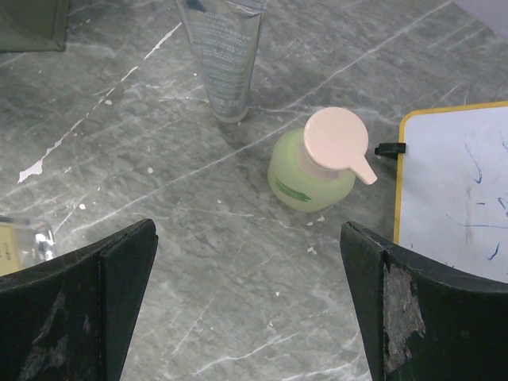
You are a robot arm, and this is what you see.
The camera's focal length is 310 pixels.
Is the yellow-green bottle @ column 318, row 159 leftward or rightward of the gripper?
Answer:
right
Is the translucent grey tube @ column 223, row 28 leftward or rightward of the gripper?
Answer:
left
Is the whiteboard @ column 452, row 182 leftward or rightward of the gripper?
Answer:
right
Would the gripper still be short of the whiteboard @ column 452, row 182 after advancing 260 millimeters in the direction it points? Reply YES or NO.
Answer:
NO.
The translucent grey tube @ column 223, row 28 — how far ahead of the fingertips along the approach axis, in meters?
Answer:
0.18
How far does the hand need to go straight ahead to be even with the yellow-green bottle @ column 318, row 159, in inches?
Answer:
3
